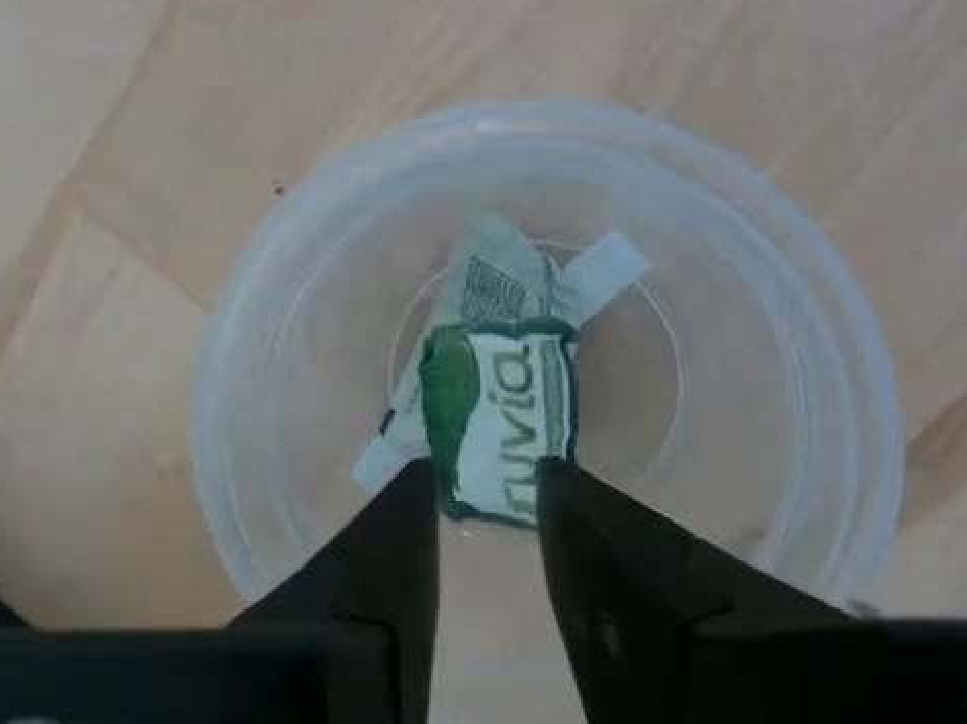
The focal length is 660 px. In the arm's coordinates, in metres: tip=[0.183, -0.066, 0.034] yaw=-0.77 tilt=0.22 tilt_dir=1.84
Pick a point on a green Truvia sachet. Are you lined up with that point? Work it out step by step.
Green Truvia sachet: pixel (493, 365)
Spot straight below the gripper: (488, 456)
Error right in the image ≈ 0.000 m
Error up in the image ≈ 0.016 m
Image right, in the arm's axes = (cos(yaw), sin(yaw)) = (cos(-0.77), sin(-0.77)) = (0.718, -0.696)
Image up, in the arm's axes = (-sin(yaw), cos(yaw)) = (0.696, 0.718)
Move = error right · image right + error up · image up = 0.000 · (0.718, -0.696) + 0.016 · (0.696, 0.718) = (0.011, 0.011) m
New position = tip + move = (0.183, -0.066) + (0.011, 0.011) = (0.194, -0.055) m
Distance to move = √(0.011² + 0.011²) = 0.016 m
Lined up (within 0.02 m)? 0.016 < 0.02, so yes
